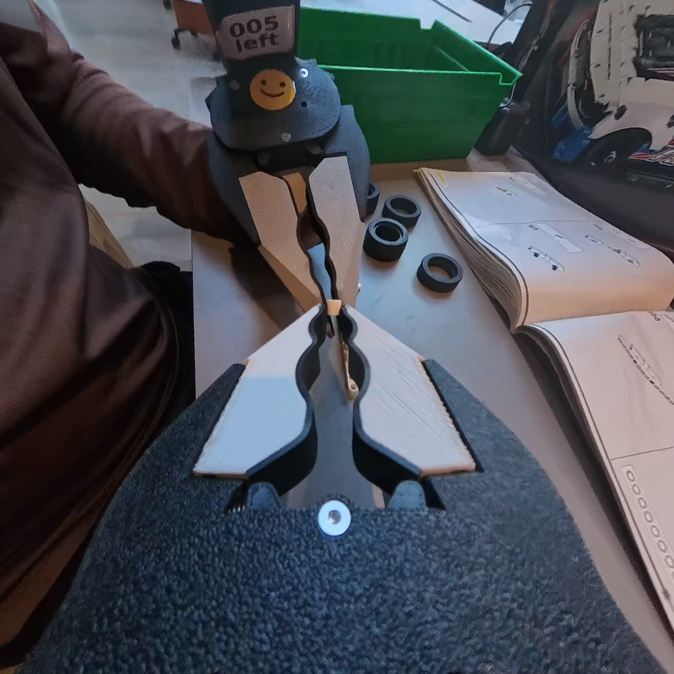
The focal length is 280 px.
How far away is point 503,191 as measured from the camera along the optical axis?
0.368 meters

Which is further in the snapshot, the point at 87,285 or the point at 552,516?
the point at 87,285

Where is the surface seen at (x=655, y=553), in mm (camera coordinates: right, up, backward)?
(200, -136, -177)

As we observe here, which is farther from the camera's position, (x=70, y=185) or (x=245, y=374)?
(x=70, y=185)

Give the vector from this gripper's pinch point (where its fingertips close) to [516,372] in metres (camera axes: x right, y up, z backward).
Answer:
(0.155, -0.045, -0.091)

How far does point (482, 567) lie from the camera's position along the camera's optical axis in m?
0.046

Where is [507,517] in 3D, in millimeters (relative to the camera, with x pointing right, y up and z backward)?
(33, -36, -56)

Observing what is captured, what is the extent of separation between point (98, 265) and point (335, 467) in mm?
266

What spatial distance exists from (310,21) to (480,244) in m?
0.405

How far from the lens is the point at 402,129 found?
1.184ft

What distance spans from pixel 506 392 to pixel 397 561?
22.8cm

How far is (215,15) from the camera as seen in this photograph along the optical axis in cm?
12.7

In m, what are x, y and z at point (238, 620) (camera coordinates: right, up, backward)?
(-0.014, -0.040, -0.040)

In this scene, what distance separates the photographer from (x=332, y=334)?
21.3cm

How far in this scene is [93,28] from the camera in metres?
2.297

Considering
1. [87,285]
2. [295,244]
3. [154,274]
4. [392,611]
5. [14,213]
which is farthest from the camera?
[154,274]

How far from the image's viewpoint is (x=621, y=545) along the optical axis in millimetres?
184

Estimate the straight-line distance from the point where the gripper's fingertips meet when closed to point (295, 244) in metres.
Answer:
0.044

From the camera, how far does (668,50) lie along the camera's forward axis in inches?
11.59

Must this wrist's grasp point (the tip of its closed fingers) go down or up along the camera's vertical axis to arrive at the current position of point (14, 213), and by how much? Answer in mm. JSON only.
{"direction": "up", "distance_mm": 68}

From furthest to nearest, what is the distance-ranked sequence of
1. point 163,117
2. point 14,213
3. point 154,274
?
1. point 154,274
2. point 163,117
3. point 14,213

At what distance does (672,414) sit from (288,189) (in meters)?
0.344

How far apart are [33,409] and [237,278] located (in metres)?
0.161

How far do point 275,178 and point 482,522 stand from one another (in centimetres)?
17.5

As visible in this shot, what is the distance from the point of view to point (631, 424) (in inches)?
8.48

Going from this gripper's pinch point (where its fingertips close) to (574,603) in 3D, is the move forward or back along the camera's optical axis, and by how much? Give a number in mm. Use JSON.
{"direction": "back", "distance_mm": 108}
